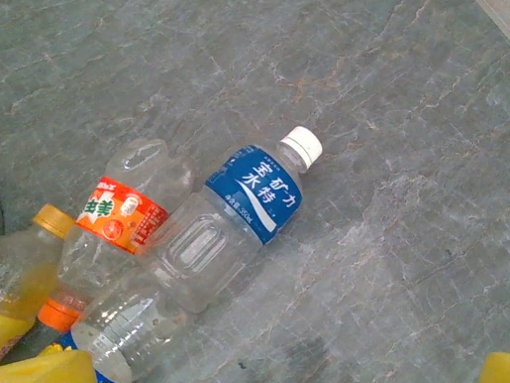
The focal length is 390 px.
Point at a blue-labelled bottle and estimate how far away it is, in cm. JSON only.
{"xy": [213, 236], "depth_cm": 26.5}
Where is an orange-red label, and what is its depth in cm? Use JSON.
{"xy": [118, 212], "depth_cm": 27.6}
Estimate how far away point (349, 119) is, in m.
0.357
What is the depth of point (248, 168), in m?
0.276
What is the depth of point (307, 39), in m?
0.391
